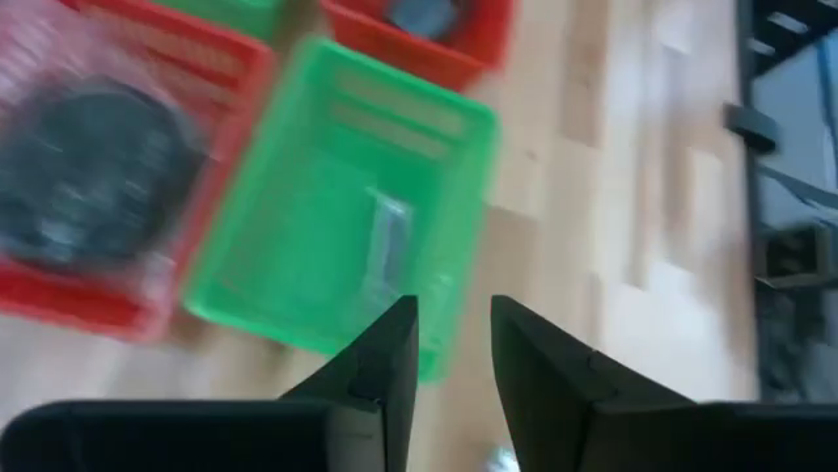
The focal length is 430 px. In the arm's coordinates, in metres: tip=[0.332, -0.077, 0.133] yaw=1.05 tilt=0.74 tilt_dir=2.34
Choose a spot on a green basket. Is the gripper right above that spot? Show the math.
Green basket: at (345, 231)
Where the gripper would land: (378, 360)
Error right in the picture ≈ -0.024 m
Error up in the picture ≈ 0.074 m
Picture right, in the arm's axes = (cos(yaw), sin(yaw)) = (cos(1.05), sin(1.05)) = (0.498, 0.867)
Picture up, in the arm's axes = (-sin(yaw), cos(yaw)) = (-0.867, 0.498)
Move = error right · picture right + error up · picture up = -0.024 · (0.498, 0.867) + 0.074 · (-0.867, 0.498) = (-0.076, 0.016) m
New position = tip + move = (0.332, -0.077) + (-0.076, 0.016) = (0.256, -0.061) m
Distance to move = √((-0.076)² + 0.016²) = 0.078 m
Lined up (within 0.02 m)? 0.078 ≥ 0.02, so no
